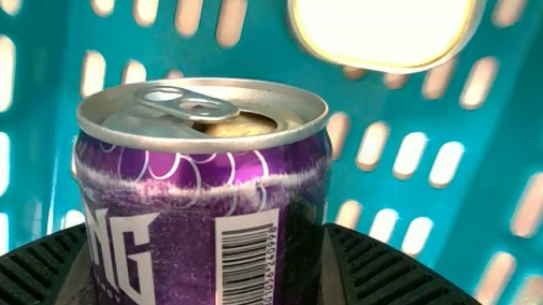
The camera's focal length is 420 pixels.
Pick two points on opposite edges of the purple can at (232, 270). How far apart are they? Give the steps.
Actual span ≈ 5.2 cm
Endpoints: (94, 270), (318, 270)
Span in pixels = 318 - 94 = 224 px
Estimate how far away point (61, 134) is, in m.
0.180
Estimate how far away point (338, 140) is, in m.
0.183
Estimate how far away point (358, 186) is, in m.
0.190
